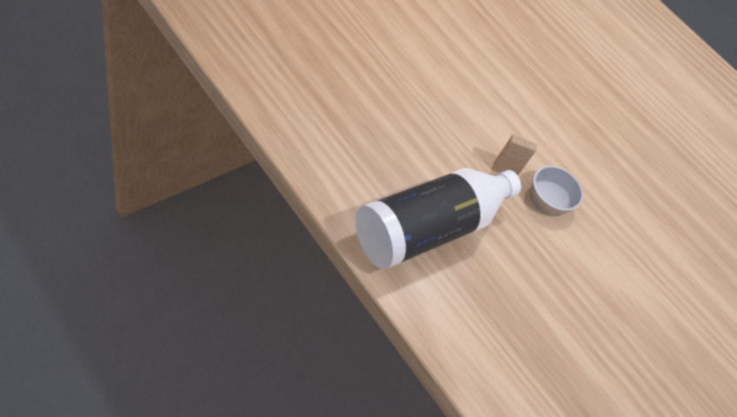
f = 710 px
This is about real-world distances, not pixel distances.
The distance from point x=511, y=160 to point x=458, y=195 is 13 cm.
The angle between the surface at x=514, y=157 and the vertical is 0°.
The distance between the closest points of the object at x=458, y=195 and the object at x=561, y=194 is 3 cm.
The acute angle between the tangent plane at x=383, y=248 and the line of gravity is 0°.
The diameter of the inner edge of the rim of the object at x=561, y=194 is 6 cm.
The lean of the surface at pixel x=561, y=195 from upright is 90°.
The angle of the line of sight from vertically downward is 36°.
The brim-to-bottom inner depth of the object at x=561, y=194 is 2 cm.
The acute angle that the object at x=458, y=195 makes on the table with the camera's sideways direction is 31°.
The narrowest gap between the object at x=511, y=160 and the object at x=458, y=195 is 3 cm.
